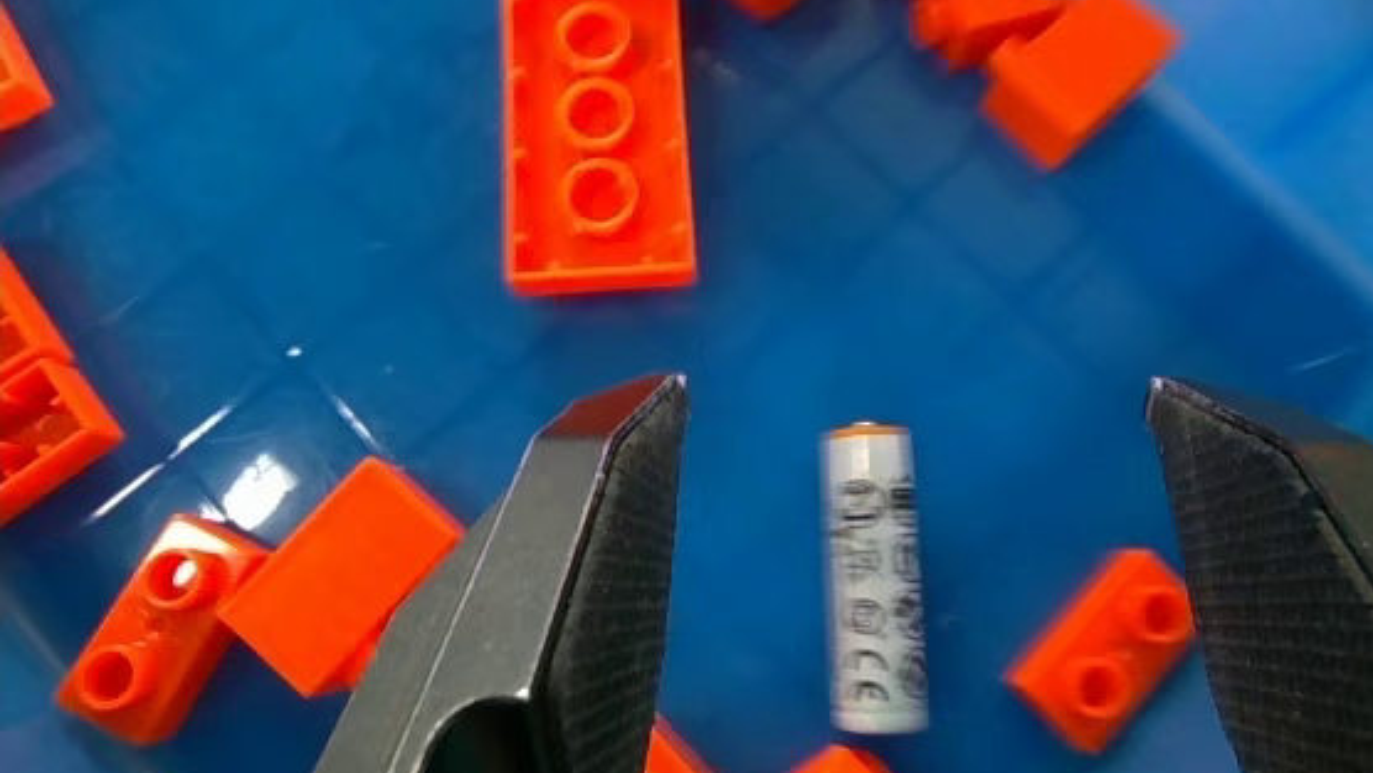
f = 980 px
<question>Not the length, the width: how wide is the battery located at (870, 490)? (Unit: cm) Tell me briefly.</question>
<answer>Probably around 1.4 centimetres.</answer>
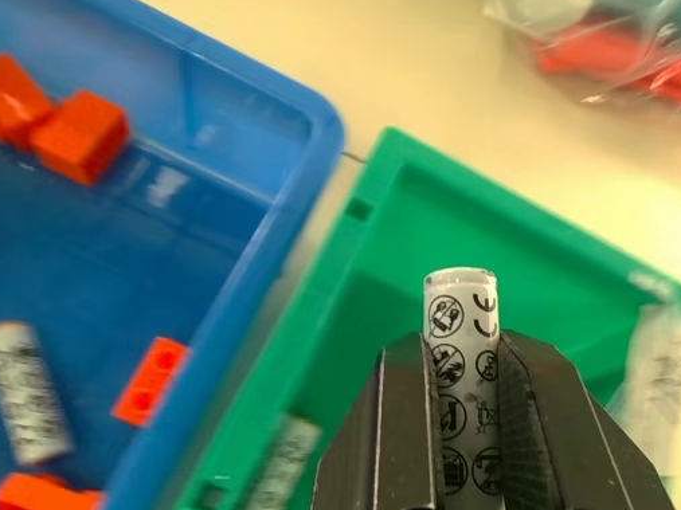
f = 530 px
<question>Not the length, the width: how wide is the orange brick located at (86, 134)? (Unit: cm) Tell me briefly.</question>
<answer>Probably around 3.6 centimetres.</answer>
